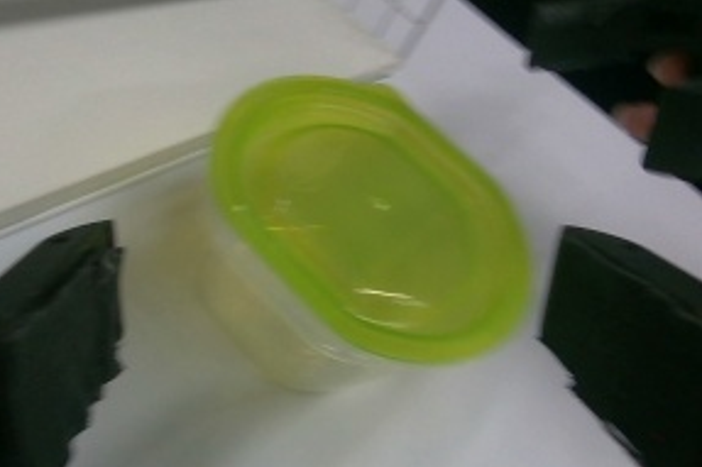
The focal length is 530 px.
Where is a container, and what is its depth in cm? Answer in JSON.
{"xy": [365, 272], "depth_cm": 14.2}
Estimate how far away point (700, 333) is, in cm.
6.4
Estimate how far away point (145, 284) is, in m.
0.180
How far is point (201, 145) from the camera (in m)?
0.222
